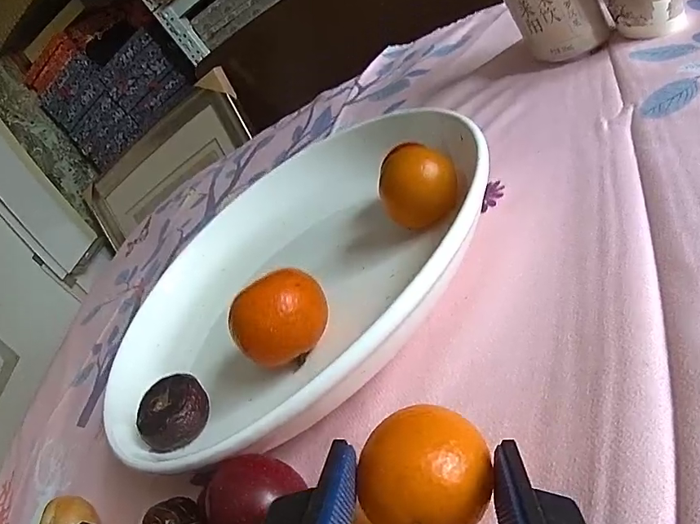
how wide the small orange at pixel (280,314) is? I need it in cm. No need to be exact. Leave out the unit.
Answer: 4
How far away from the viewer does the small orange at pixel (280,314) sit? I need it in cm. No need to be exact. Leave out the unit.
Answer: 20
